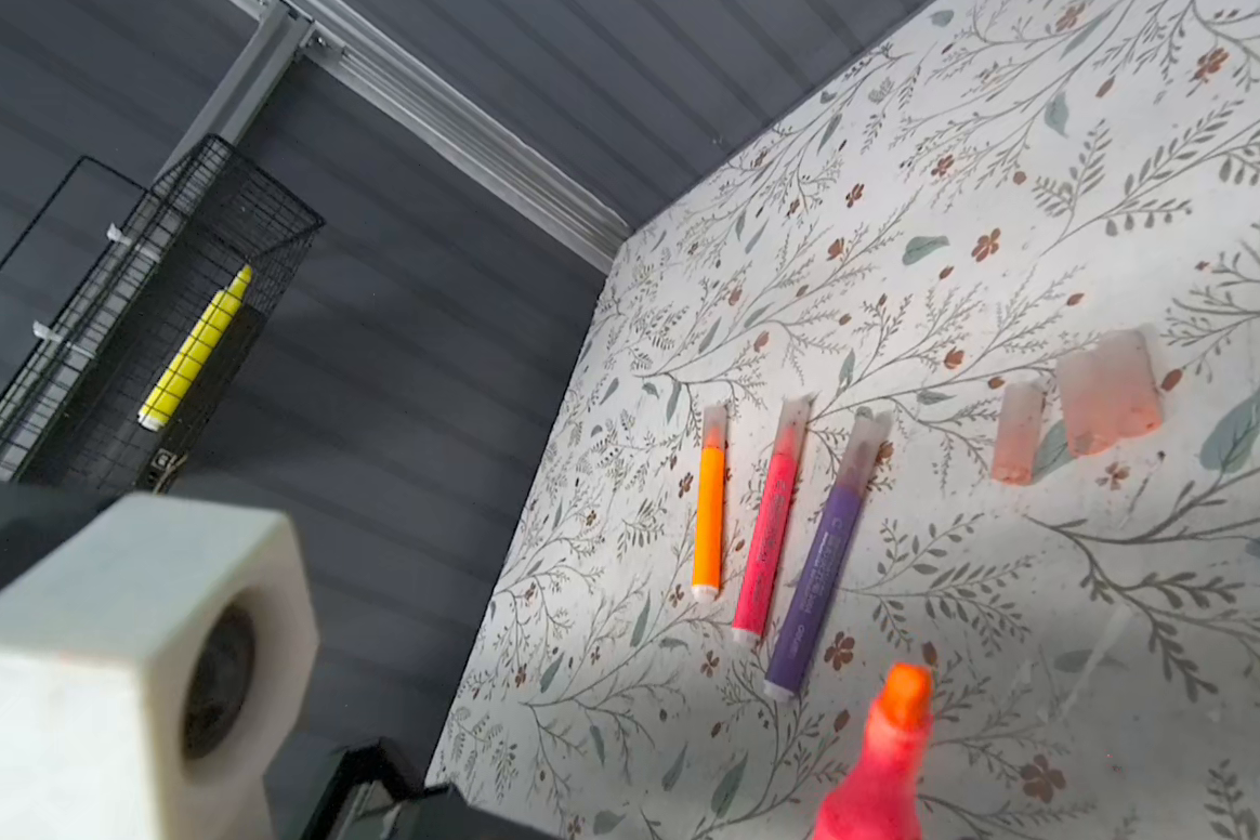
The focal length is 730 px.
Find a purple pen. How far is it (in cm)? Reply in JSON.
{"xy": [862, 450], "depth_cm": 36.0}
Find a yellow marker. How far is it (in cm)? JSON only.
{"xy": [191, 356], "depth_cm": 48.7}
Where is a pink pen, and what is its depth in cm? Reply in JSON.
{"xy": [769, 537], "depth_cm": 38.4}
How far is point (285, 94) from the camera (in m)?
0.696
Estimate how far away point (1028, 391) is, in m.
0.295
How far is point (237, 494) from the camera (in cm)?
62.4
